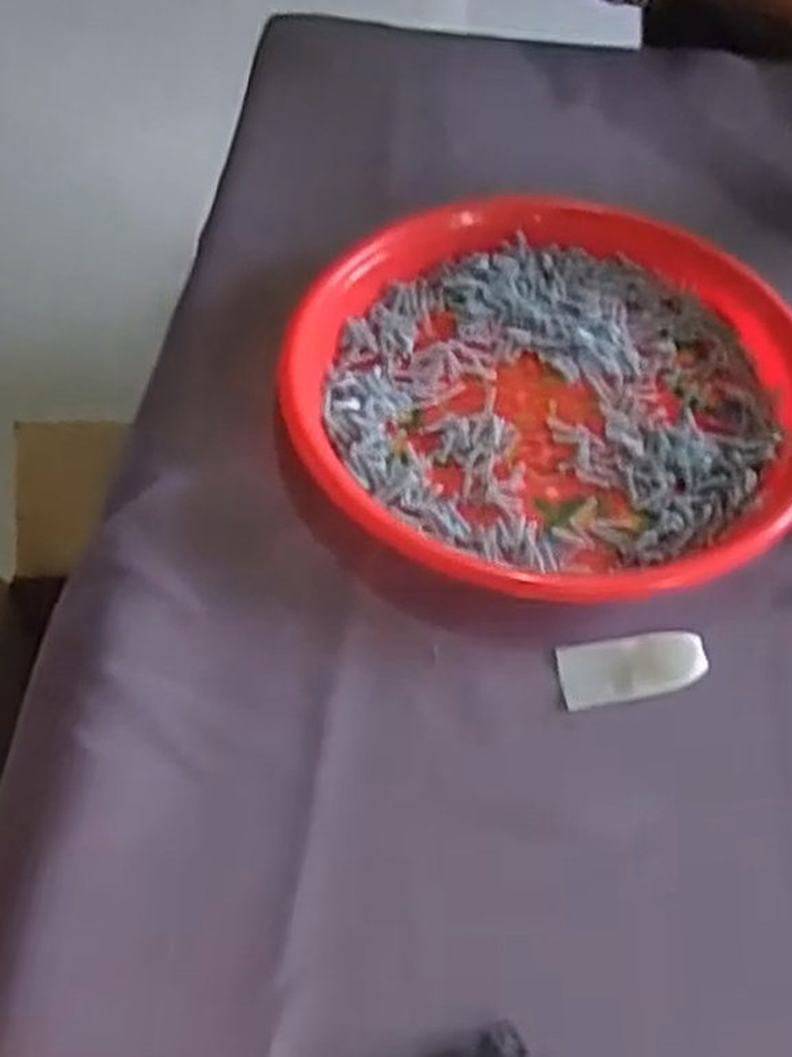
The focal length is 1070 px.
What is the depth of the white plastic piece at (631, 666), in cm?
41.2
